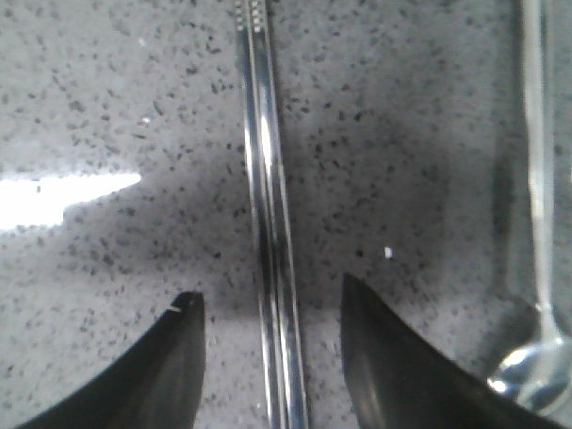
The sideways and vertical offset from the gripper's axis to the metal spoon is 3.5 inches to the right and 1.7 inches down.
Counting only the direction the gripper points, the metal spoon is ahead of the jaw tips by 1.3 inches.
